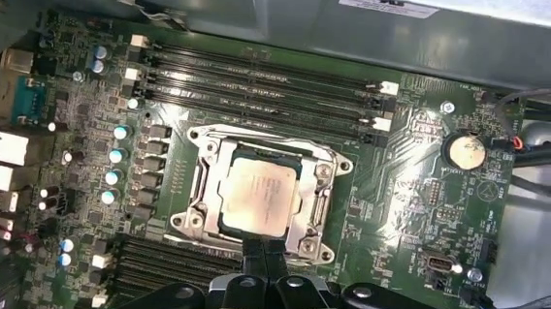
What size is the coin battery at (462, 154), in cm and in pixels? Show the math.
True span ≈ 2.2 cm
Edges: (457, 169), (470, 132)
Span in pixels = sqrt((470 - 457)^2 + (169 - 132)^2) = 39 px
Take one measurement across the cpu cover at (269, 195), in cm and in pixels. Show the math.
True span ≈ 8.2 cm
Edges: (192, 181), (327, 206)
Span in pixels = sqrt((327 - 192)^2 + (206 - 181)^2) = 137 px
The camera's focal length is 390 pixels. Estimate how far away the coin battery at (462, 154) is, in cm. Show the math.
Distance from the camera = focal length * true span / span in pixels = 390 * 2.2 / 39 = 22.0 cm
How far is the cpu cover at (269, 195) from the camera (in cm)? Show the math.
Distance from the camera = focal length * true span / span in pixels = 390 * 8.2 / 137 = 23.3 cm
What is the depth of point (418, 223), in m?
0.229
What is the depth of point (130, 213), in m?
0.246
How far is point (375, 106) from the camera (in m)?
0.219
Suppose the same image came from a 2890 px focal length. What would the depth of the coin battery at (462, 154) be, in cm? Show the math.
Distance from the camera = focal length * true span / span in pixels = 2890 * 2.2 / 39 = 163.0 cm
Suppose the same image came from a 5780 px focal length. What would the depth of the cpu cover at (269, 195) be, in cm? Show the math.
Distance from the camera = focal length * true span / span in pixels = 5780 * 8.2 / 137 = 346.0 cm
